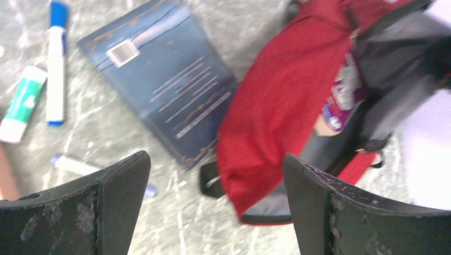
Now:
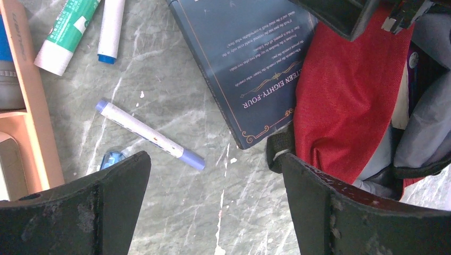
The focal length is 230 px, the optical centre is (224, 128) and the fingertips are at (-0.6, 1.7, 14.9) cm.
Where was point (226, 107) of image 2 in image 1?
[164, 140]
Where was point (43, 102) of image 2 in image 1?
[6, 165]
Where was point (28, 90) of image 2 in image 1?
out of view
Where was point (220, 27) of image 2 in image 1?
[144, 80]
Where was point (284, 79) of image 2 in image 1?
[208, 108]
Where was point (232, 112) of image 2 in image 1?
[171, 142]
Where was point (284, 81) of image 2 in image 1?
[209, 109]
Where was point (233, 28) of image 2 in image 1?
[155, 79]
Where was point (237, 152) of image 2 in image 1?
[185, 176]
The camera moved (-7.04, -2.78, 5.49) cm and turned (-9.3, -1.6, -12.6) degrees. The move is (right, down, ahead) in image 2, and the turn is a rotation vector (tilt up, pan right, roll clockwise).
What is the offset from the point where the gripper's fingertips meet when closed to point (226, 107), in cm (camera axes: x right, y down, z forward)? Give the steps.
In image 1: (164, 140)
Lens distortion: small
With the camera's turn undone = (164, 140) rotated by (9.3, 1.6, 12.6) degrees = (173, 90)
Disparity in x = 173 - 226 = -53 px
Pixels from centre = 173 - 224 = -51 px
Depth = (focal length * move right - pixels from centre * move ahead) / disparity = (230 * (-7.04) - (-51) * 5.49) / (-53) = (-1619.2 - (-279.99)) / (-53) = -1339.21 / (-53) = 25.3 cm
Right of the camera = (x - centre x) * depth / focal length = (226 - 224) * 25.3 / 230 = 0.2 cm
Down from the camera = (y - centre y) * depth / focal length = (107 - 128) * 25.3 / 230 = -2.3 cm
From the fingertips = (right, down, depth) - fingertips = (0.2, -2.3, 25.3) - (-0.6, 1.7, 14.9) = (0.8, -4.0, 10.4) cm
Would the fingertips close on that exact spot? no
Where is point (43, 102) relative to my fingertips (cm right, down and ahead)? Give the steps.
In image 1: (6, 165)
Lens distortion: small
With the camera's turn undone = (6, 165) rotated by (9.3, 1.6, 12.6) degrees = (18, 81)
Disparity in x = 18 - 43 = -25 px
Pixels from centre = 18 - 224 = -206 px
Depth = (focal length * move right - pixels from centre * move ahead) / disparity = (230 * (-7.04) - (-206) * 5.49) / (-25) = (-1619.2 - (-1130.94)) / (-25) = -488.26 / (-25) = 19.5 cm
Right of the camera ≈ -15.5 cm
Down from the camera ≈ -2.3 cm
From the fingertips = (right, down, depth) - fingertips = (-15.5, -2.3, 19.5) - (-0.6, 1.7, 14.9) = (-14.9, -4.0, 4.6) cm
Would the fingertips close on that exact spot? no
